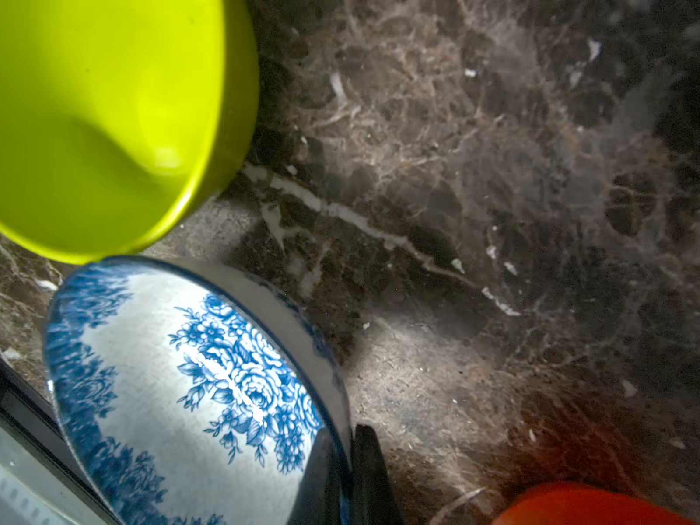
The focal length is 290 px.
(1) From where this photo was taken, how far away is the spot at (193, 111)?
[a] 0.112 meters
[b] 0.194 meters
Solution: [a] 0.112 meters
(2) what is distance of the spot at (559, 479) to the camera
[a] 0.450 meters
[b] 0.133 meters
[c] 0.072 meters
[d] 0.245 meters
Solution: [b] 0.133 meters
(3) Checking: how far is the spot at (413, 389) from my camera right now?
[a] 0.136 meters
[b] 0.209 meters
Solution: [a] 0.136 meters
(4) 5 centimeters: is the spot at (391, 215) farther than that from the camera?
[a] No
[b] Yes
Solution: [b] Yes
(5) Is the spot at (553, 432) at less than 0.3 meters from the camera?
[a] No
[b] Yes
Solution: [b] Yes
